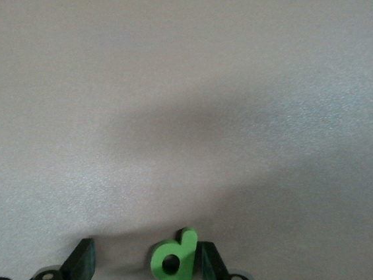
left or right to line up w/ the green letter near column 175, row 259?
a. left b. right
b
